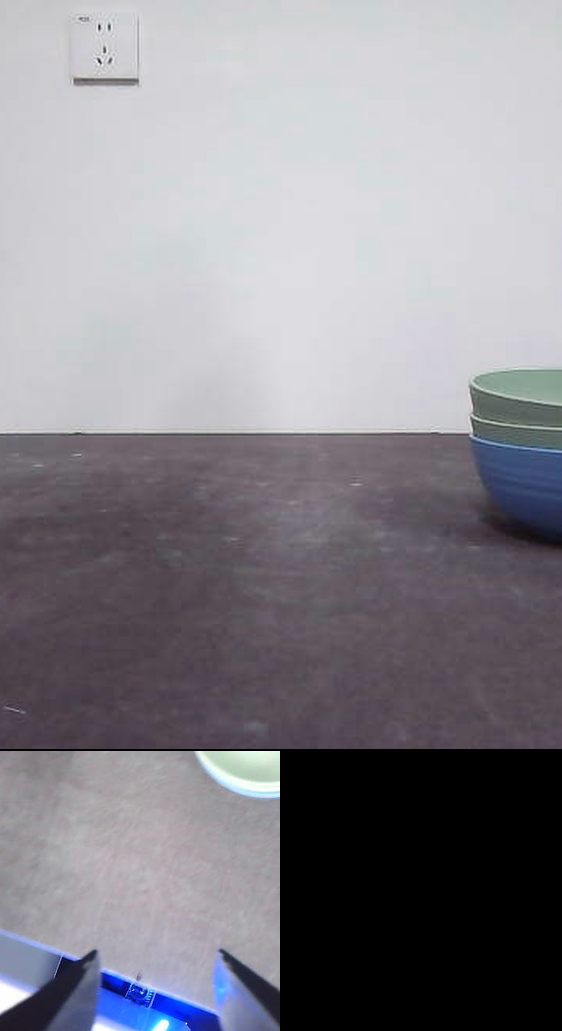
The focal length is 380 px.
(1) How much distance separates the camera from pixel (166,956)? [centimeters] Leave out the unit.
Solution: 36.9
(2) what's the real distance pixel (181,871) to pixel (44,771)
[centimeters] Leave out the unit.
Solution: 19.1
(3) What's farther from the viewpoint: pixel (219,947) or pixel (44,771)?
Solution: pixel (44,771)
